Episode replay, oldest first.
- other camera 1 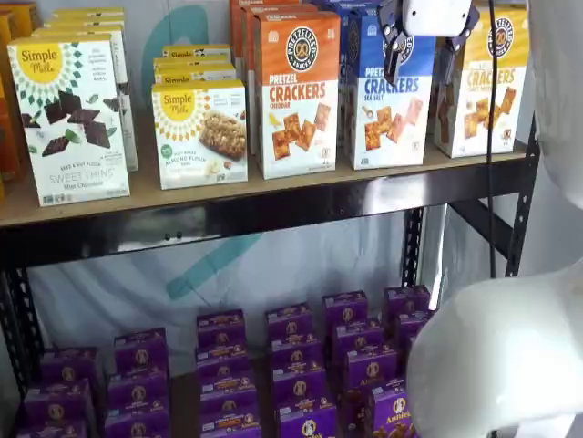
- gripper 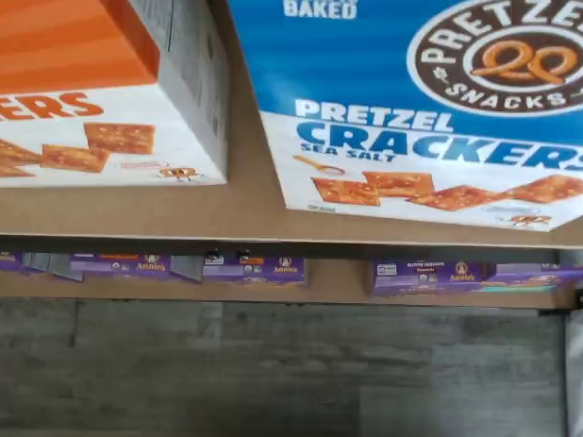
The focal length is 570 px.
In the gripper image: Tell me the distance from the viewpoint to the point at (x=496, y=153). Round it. 19cm
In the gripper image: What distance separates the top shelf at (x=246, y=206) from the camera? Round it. 32cm
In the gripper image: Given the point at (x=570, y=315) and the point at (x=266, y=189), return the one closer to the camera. the point at (x=266, y=189)
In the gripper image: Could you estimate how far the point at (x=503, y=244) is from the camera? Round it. 30cm
